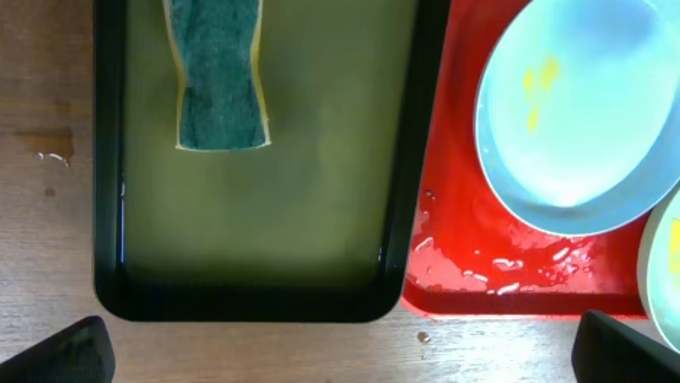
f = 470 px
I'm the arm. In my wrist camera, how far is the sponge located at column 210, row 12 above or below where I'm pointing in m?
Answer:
up 0.039 m
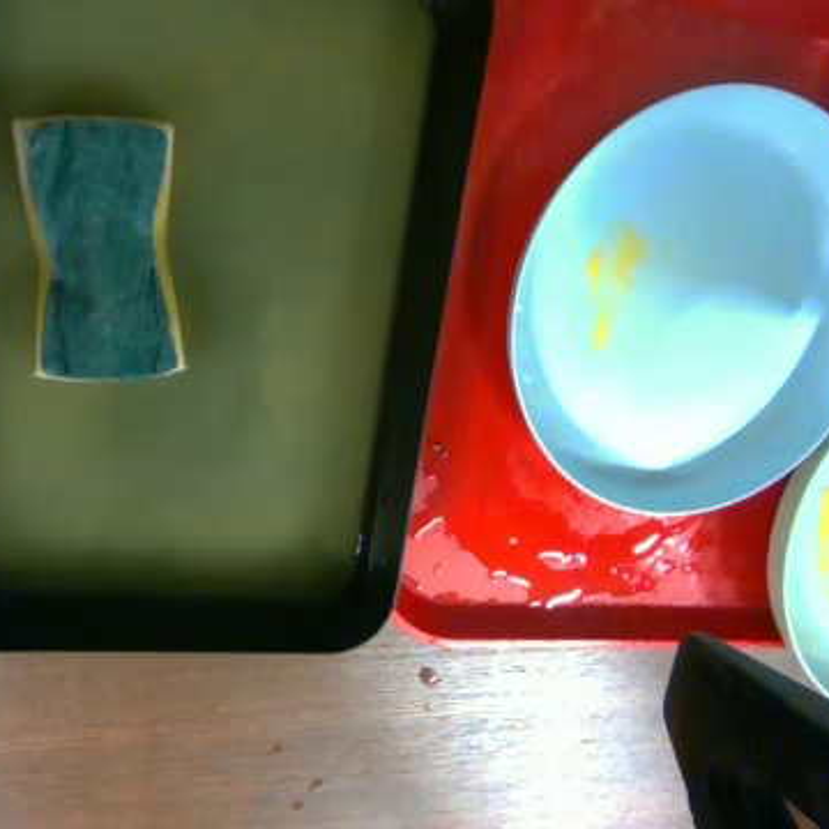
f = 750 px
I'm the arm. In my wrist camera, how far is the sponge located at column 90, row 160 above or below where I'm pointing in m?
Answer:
up 0.039 m
